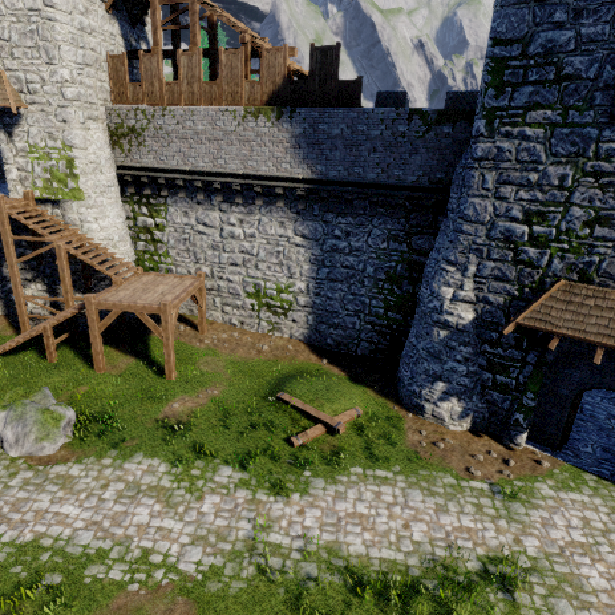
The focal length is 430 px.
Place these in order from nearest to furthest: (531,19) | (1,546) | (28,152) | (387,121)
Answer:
(1,546)
(531,19)
(387,121)
(28,152)

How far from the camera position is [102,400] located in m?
15.5

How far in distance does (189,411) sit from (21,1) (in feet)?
55.1

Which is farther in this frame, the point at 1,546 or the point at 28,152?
the point at 28,152

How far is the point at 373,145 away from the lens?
622 inches

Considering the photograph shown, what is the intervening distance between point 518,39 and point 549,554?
43.9 ft

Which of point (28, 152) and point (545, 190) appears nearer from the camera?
point (545, 190)

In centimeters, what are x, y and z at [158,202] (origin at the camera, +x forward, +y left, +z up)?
(2047, 728, 512)

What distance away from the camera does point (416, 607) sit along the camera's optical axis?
9.18 m

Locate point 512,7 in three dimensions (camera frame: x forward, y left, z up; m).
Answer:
(11.64, -5.45, 8.04)

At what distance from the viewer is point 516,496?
1229 cm

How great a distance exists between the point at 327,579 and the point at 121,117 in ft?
64.8

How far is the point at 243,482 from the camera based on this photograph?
1219 centimetres

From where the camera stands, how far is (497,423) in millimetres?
14898

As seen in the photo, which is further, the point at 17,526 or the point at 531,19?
the point at 531,19

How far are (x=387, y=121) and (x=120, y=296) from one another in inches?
471

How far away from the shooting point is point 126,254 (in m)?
20.1

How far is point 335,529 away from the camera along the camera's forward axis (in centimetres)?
1092

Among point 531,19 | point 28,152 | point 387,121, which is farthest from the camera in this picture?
point 28,152

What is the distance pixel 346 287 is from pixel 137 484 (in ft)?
36.0

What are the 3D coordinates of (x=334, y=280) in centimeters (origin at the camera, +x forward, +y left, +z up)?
(1858, -111, 117)

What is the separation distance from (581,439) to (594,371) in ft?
11.3

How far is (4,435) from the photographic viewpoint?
1278 centimetres
